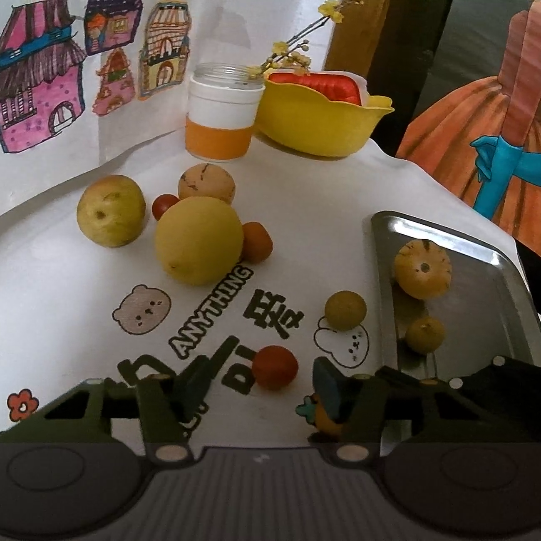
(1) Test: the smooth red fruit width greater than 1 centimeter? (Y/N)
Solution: Y
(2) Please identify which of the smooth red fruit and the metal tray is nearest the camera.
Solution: the smooth red fruit
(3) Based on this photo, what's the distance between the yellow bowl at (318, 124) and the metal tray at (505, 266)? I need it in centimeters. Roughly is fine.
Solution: 29 centimeters
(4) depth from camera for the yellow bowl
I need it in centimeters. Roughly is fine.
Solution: 33 centimeters
